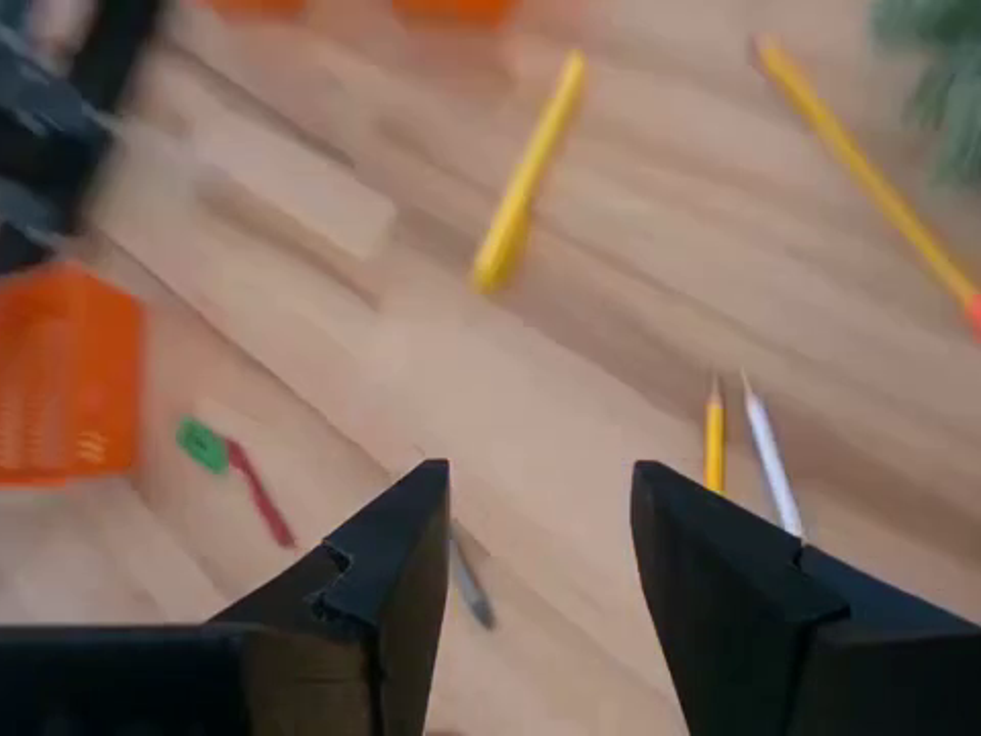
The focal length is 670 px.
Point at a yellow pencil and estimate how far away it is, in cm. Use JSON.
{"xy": [501, 244], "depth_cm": 35.5}
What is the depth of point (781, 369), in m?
0.294
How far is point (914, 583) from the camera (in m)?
0.262
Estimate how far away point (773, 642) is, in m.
0.066
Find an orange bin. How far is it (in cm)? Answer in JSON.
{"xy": [92, 324], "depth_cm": 45.7}
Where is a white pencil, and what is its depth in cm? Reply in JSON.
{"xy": [765, 442], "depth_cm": 28.9}
